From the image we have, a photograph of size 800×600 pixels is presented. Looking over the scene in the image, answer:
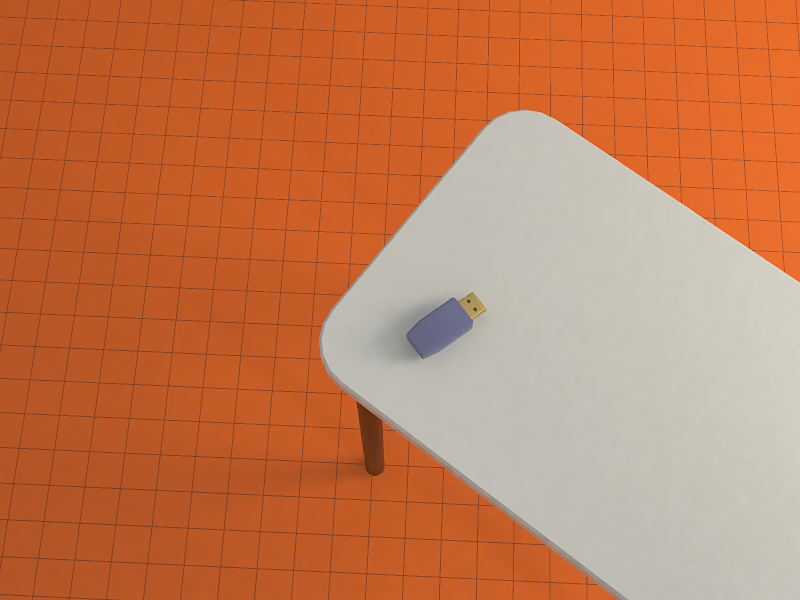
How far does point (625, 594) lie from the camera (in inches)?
13.89

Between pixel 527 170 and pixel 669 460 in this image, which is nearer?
pixel 669 460

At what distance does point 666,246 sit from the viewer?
0.392 m

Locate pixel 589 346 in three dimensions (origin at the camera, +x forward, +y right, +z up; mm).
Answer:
(380, 65, -16)

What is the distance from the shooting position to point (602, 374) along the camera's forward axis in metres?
0.376

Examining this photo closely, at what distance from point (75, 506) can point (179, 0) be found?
0.306m

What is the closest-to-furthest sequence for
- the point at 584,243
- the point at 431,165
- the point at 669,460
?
the point at 669,460
the point at 584,243
the point at 431,165

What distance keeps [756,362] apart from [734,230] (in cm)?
25.8

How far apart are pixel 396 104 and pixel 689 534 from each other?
0.357 metres

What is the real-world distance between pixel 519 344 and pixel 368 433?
0.384 ft

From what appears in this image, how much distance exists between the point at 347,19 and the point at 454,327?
1.128 feet

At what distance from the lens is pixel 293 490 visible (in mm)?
572

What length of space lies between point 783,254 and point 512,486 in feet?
1.049

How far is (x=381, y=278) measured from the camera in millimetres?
387

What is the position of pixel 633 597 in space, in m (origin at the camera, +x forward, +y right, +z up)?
(0.353, 0.075, -0.095)

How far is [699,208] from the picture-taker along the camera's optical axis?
624 millimetres

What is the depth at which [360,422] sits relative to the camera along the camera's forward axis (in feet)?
1.519

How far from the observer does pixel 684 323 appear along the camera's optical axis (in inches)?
15.06

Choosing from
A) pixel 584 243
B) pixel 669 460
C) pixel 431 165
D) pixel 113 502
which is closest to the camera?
pixel 669 460

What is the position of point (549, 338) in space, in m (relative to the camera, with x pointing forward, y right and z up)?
(0.380, 0.052, -0.013)

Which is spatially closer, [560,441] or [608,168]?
[560,441]

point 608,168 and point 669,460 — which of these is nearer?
point 669,460

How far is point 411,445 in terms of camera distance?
22.82 inches
